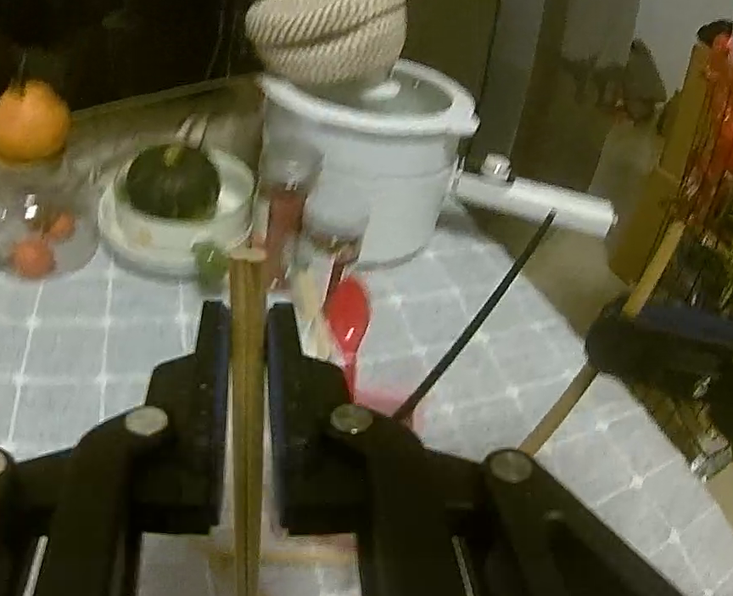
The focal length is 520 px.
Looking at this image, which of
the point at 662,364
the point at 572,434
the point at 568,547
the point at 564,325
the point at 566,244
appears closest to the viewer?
the point at 568,547

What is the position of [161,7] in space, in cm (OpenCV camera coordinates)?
(-22.3, -32.5, 48.6)

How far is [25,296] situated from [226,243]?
208 millimetres

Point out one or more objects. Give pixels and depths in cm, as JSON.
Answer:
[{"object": "wooden chopstick", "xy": [246, 420], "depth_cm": 11.7}]

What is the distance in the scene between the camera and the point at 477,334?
526 millimetres

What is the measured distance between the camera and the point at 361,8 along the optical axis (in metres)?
0.424

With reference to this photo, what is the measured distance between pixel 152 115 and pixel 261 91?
0.649ft

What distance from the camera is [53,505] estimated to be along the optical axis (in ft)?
0.213

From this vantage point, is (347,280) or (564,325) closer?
(347,280)

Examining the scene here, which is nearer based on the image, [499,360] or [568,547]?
[568,547]

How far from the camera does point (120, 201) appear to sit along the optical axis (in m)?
0.461

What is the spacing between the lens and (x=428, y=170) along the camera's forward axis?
508 mm

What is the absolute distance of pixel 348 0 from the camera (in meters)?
0.419

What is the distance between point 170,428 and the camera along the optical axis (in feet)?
0.263

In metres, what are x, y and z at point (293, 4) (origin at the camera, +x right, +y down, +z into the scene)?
(-0.062, -0.282, 0.445)

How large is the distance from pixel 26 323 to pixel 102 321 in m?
0.073

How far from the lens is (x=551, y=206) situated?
560mm

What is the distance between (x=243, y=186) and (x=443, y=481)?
0.491 metres
